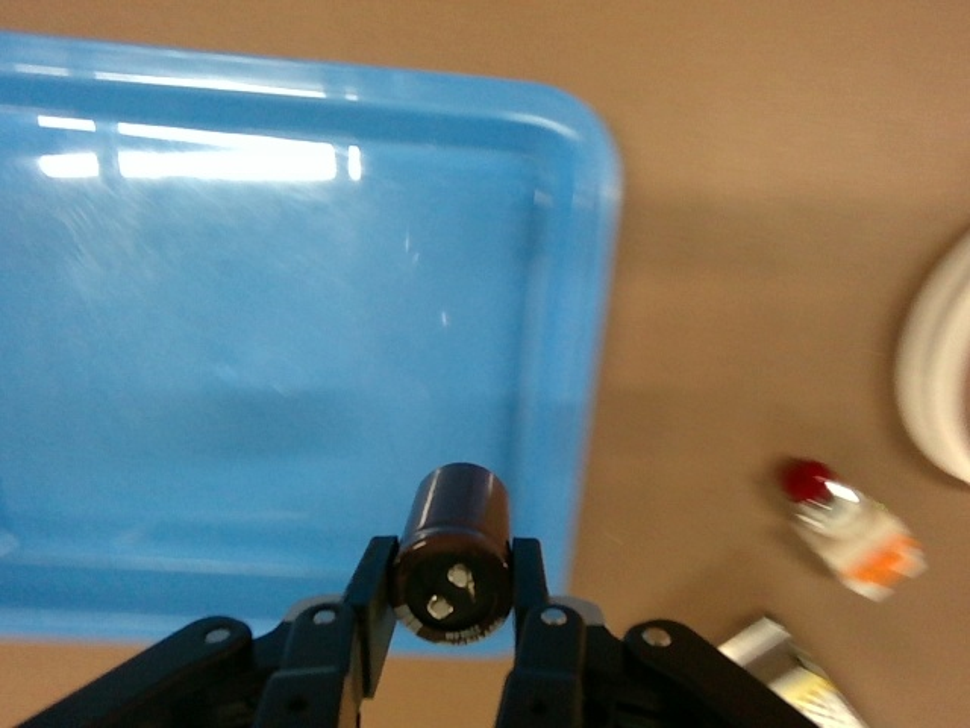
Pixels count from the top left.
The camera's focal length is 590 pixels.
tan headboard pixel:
not in frame
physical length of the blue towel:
not in this picture
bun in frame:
no
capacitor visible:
yes
